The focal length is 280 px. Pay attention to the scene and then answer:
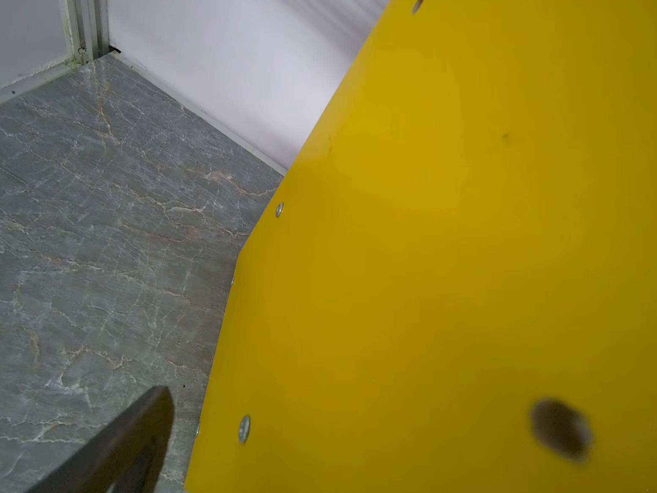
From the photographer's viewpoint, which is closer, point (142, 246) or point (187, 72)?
point (142, 246)

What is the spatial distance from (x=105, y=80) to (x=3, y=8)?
0.096 meters

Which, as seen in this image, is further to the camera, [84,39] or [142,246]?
[84,39]

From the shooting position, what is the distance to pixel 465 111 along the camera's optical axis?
0.222 ft

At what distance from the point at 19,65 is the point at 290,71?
1.056 feet

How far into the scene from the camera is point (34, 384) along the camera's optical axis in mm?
192

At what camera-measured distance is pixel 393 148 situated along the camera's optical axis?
0.089 meters

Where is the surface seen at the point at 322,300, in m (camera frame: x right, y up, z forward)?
(-0.003, -0.018, 0.101)

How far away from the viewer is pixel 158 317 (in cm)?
25.4

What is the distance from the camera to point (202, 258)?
0.300 meters

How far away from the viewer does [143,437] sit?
0.261ft

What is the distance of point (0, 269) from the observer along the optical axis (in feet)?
0.678

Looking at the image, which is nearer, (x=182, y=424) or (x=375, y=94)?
(x=375, y=94)

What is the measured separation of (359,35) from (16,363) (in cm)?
41.8

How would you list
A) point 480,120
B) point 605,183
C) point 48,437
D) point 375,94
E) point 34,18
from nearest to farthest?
point 605,183 → point 480,120 → point 375,94 → point 48,437 → point 34,18

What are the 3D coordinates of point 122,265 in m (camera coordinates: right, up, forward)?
(-0.198, -0.017, 0.255)

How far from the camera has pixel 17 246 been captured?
218mm

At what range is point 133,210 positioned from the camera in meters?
0.282

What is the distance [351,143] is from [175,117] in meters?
0.346

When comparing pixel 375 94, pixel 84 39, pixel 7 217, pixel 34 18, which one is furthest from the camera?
pixel 84 39

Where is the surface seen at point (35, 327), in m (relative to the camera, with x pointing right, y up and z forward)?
(-0.231, -0.060, 0.205)

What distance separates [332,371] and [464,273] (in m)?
0.045

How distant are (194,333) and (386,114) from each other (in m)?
0.253
